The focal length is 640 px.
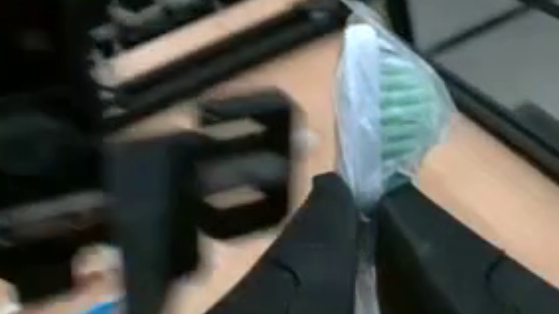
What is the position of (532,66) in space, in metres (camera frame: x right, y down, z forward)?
(0.809, -0.291, 1.998)

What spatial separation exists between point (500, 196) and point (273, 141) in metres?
0.318

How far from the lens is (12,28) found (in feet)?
0.623

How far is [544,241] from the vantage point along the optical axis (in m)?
0.448

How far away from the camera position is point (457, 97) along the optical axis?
57.8 cm

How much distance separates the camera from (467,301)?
0.213 ft

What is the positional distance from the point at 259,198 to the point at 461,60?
2.010 m

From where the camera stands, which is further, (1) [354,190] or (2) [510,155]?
(2) [510,155]

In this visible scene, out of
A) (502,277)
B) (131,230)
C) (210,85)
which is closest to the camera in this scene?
(502,277)

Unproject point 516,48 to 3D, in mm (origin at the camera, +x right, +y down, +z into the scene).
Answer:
(793, -364, 2085)

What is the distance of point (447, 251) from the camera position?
7.6 cm

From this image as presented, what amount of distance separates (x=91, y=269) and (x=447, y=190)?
0.305 m

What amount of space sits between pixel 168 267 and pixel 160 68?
611 millimetres

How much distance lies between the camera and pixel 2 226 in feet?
0.661

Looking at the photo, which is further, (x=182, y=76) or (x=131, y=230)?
(x=182, y=76)

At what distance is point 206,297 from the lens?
0.500 meters

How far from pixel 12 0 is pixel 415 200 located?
0.472ft

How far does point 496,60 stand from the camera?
206.5 cm

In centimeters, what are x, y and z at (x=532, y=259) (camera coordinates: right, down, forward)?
(17.3, 6.9, 44.0)

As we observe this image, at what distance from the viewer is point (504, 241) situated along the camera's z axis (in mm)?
458

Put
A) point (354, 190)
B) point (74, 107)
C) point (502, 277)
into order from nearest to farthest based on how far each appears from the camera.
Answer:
point (502, 277), point (354, 190), point (74, 107)

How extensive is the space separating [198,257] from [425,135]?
127mm
